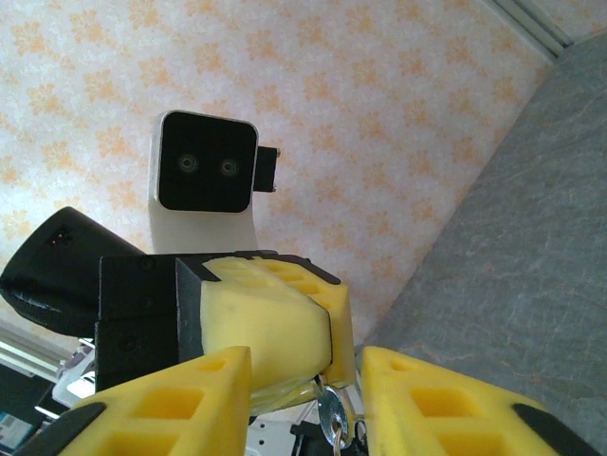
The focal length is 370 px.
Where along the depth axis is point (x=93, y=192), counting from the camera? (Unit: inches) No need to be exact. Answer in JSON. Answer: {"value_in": 26}
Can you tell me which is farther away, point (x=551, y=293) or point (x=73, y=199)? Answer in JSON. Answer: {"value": "point (x=73, y=199)"}
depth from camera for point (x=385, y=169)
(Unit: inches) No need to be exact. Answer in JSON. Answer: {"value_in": 28}
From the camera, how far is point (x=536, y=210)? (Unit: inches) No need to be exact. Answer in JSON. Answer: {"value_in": 20}
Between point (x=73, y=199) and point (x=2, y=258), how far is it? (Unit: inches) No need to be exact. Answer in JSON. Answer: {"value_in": 7}
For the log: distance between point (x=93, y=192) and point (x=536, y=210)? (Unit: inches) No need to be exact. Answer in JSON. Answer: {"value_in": 28}
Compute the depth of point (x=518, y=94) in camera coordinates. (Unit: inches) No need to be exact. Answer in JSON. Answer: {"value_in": 29}
